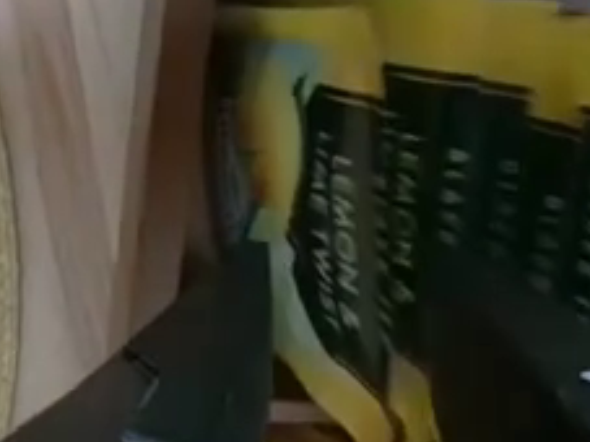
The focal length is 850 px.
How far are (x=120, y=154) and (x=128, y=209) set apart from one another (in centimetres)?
1.2

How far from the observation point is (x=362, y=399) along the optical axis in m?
0.126

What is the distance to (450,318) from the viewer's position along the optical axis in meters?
0.097

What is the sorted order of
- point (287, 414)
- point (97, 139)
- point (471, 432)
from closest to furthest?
point (471, 432) → point (287, 414) → point (97, 139)

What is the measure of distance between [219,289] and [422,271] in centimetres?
3.7

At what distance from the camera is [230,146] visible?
0.438ft

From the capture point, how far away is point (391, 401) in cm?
12.3

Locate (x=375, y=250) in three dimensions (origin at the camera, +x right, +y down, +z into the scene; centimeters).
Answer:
(1.1, 0.4, 11.9)

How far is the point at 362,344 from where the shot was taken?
123 millimetres

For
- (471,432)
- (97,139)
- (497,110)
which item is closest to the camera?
(471,432)

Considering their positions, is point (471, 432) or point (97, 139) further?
point (97, 139)

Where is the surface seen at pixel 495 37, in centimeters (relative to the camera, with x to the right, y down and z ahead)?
(2.7, -2.5, 11.3)

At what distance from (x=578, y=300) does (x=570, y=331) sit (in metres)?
0.040

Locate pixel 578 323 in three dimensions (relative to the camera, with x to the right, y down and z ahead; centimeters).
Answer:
(2.8, 1.0, 8.5)

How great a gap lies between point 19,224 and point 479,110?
109 millimetres

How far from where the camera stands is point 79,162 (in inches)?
7.14

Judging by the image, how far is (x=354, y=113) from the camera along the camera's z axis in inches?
4.62

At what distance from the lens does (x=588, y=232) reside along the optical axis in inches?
4.64

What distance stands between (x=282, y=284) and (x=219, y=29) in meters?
0.041

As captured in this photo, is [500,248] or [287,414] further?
[287,414]

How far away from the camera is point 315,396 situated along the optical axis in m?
0.131
